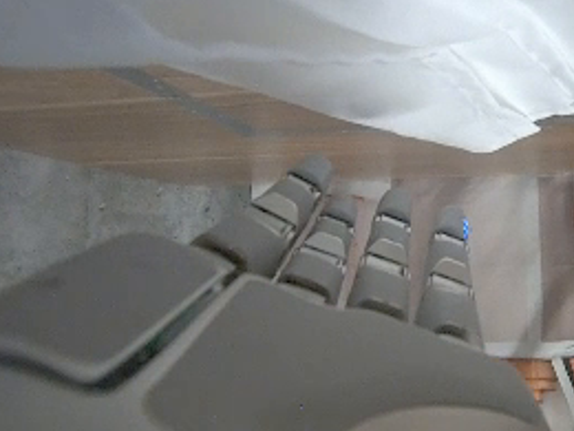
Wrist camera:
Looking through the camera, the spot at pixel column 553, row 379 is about 531 mm away.
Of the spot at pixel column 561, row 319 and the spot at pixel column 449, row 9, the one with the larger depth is the spot at pixel column 561, row 319.
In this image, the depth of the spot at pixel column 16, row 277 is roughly 510 mm.
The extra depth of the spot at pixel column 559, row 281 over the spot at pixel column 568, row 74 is 336 mm.
